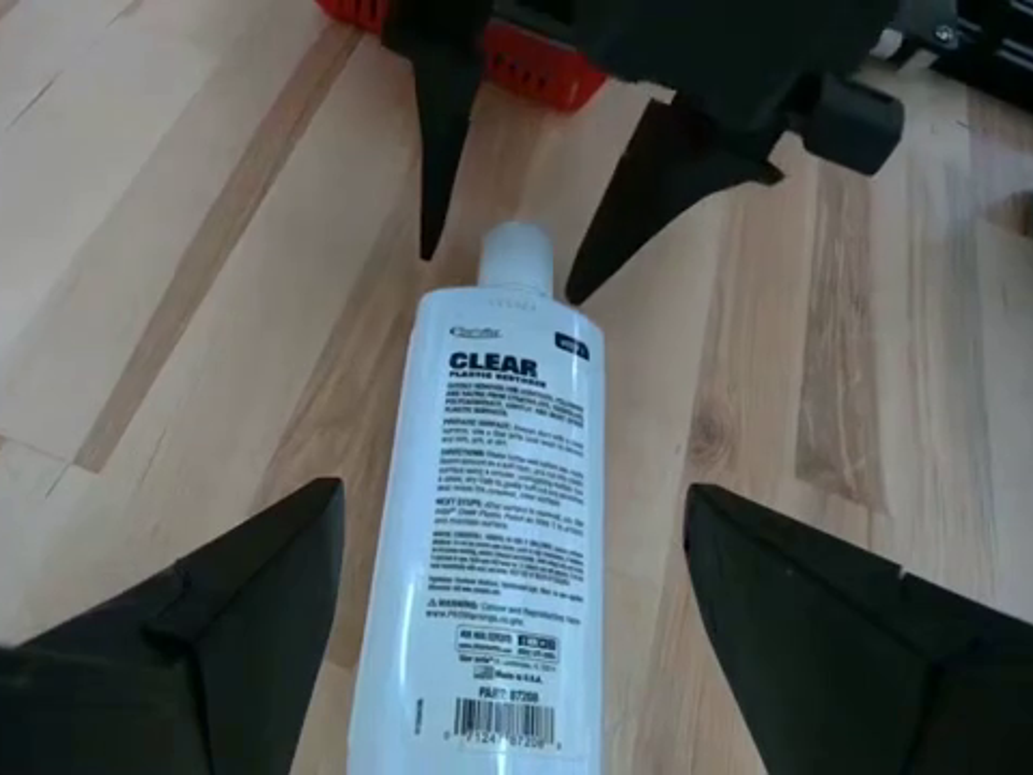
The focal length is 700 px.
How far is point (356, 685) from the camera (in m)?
0.19
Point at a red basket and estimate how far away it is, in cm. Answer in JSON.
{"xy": [543, 72], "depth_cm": 29.8}
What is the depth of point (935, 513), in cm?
26.9
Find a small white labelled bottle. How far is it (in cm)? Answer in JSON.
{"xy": [480, 659], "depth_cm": 17.9}
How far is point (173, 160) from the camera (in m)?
0.26
